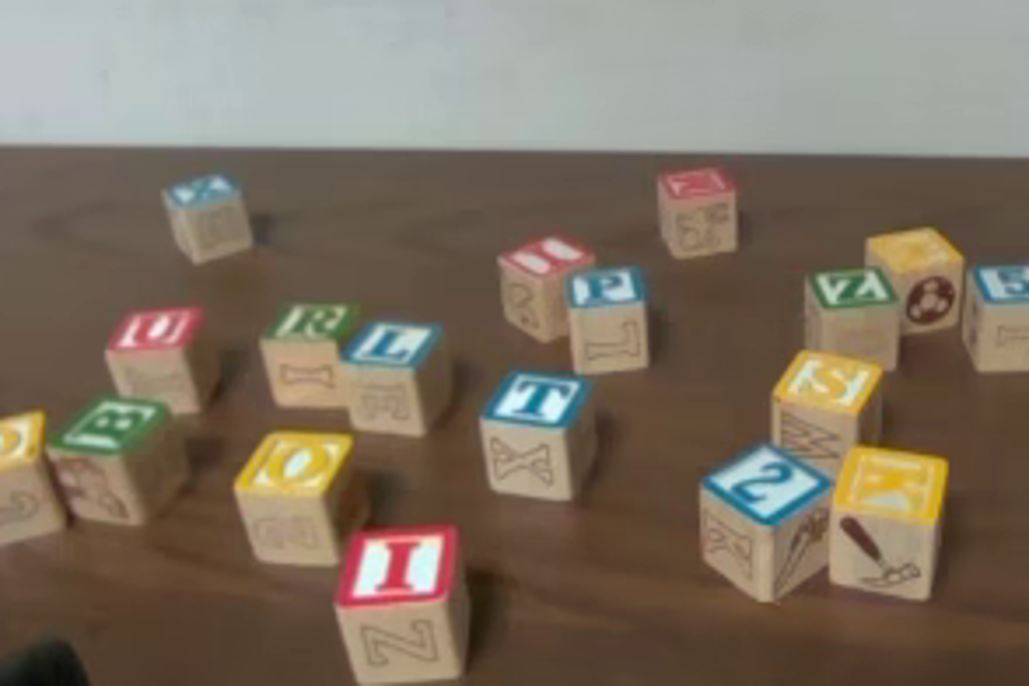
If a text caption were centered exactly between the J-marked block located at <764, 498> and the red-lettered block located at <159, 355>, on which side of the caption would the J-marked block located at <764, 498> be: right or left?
right

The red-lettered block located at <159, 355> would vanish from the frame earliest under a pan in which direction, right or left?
right

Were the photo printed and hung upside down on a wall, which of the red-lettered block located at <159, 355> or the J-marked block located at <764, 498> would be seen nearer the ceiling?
the J-marked block

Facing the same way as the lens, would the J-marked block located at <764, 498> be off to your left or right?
right

